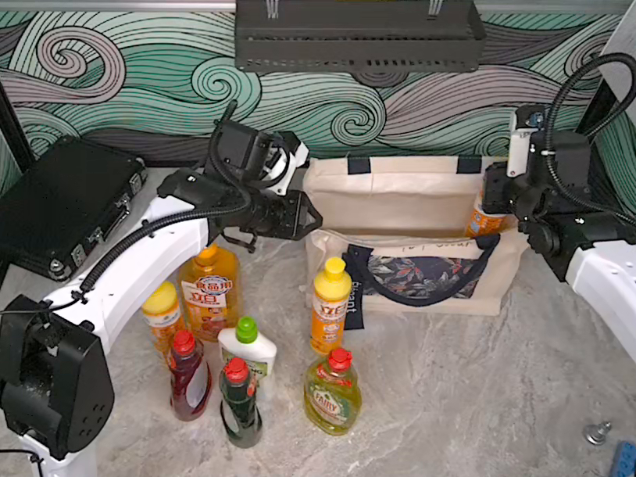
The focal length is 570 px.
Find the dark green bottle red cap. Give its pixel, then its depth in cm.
(243, 422), 77.5 cm
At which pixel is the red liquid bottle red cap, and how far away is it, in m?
(191, 381), 0.793 m
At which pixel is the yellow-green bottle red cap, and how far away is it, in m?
(334, 397), 0.789 m
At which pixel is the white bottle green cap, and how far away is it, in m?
(244, 341), 0.785 m
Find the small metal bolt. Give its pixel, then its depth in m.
(595, 434), 0.848 m
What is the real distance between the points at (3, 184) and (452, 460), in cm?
98.6
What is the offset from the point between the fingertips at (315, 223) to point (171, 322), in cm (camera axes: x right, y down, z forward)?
-21.0, 14.3, -2.6
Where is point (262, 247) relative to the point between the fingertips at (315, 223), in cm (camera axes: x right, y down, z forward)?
-8.3, 5.2, 25.6
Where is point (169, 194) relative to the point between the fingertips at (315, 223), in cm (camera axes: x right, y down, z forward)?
-17.5, -3.6, -23.3
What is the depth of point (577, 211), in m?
0.65
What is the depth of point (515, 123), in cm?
75.6
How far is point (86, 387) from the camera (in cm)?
47.5
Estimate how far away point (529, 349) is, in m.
0.96
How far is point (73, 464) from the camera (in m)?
0.53
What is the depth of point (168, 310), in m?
0.80
